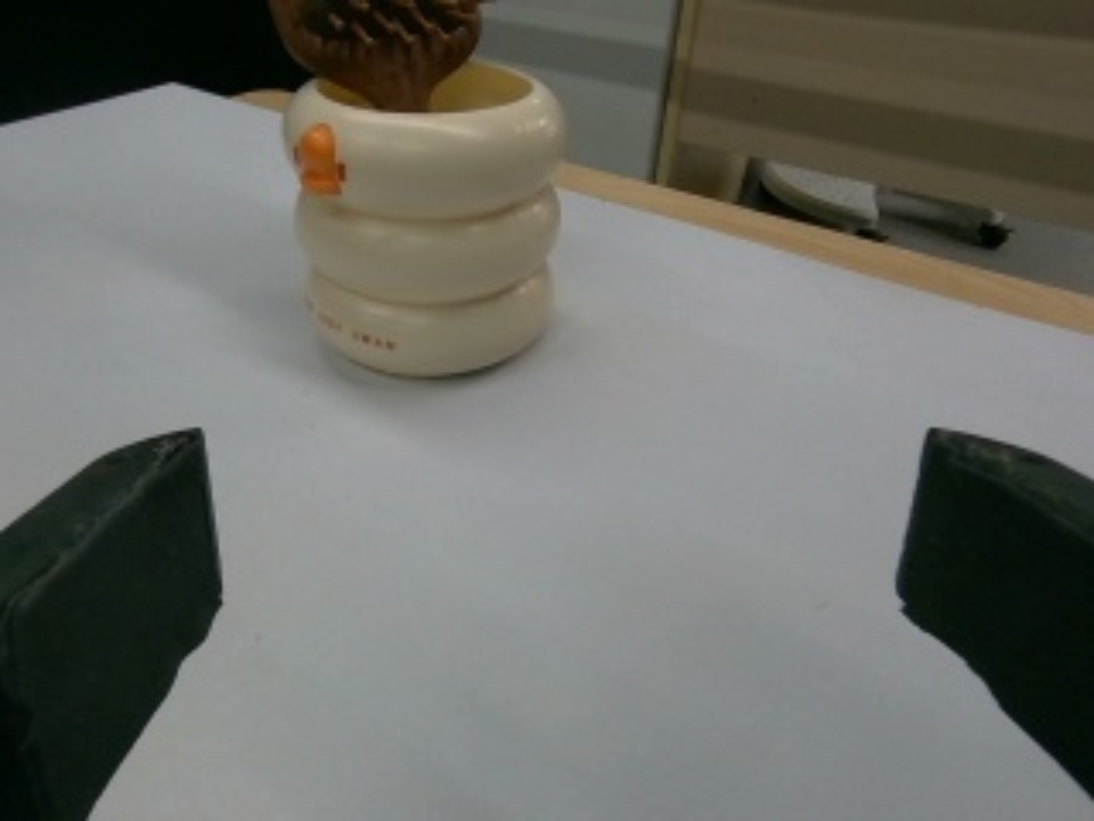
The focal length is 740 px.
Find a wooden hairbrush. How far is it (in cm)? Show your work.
Location: (384, 46)
Edges: (295, 56), (470, 56)
Apparent span = 470 − 295 = 175 px
Actual span ≈ 6.4 cm
Depth = focal length × actual span / apparent span = 740 × 6.4 / 175 = 27.1 cm
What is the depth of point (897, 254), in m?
0.431
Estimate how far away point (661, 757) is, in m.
0.175
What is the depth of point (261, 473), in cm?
24.7
